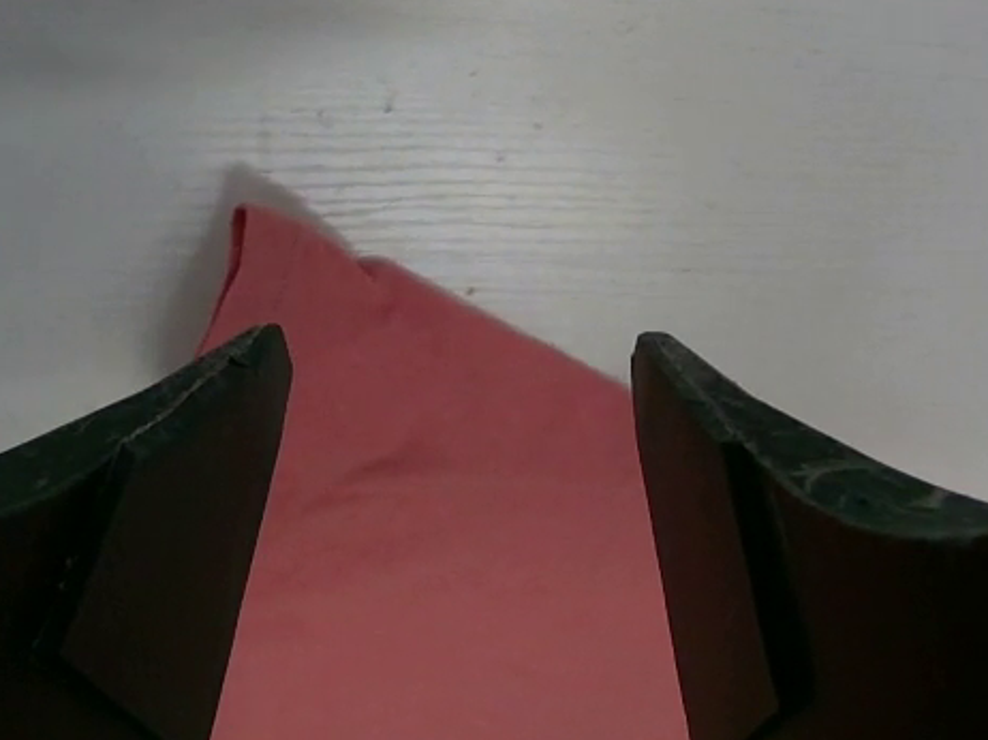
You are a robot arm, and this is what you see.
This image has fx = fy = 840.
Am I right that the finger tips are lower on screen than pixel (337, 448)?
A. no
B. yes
A.

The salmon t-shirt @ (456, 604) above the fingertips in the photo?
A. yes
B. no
B.

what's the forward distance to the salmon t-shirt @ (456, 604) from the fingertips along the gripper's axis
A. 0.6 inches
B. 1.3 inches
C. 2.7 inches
A.

